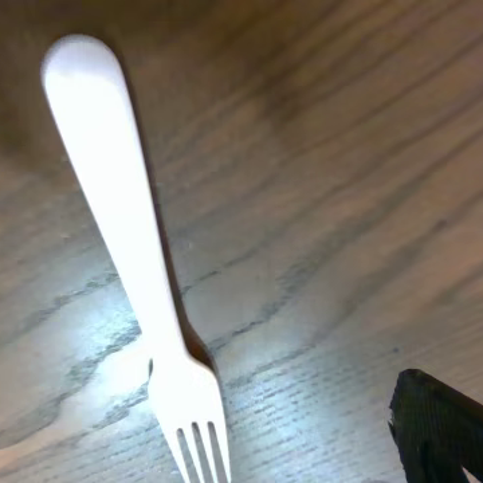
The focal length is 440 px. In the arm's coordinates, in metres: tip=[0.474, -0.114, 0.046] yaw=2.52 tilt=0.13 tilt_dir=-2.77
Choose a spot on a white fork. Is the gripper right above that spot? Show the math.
White fork: at (83, 75)
Spot straight below the gripper: (174, 291)
Offset right in the image ≈ -0.025 m
Offset up in the image ≈ 0.069 m
Image right, in the arm's axes = (cos(yaw), sin(yaw)) = (cos(2.52), sin(2.52)) = (-0.813, 0.582)
Image up, in the arm's axes = (-sin(yaw), cos(yaw)) = (-0.582, -0.813)
Move = offset right * image right + offset up * image up = -0.025 * (-0.813, 0.582) + 0.069 * (-0.582, -0.813) = (-0.020, -0.071) m
Target = tip + move = (0.474, -0.114) + (-0.020, -0.071) = (0.454, -0.185) m
Length of the move = sqrt((-0.020)^2 + (-0.071)^2) = 0.074 m
Lined up (within 0.02 m)? 0.074 >= 0.02, so no
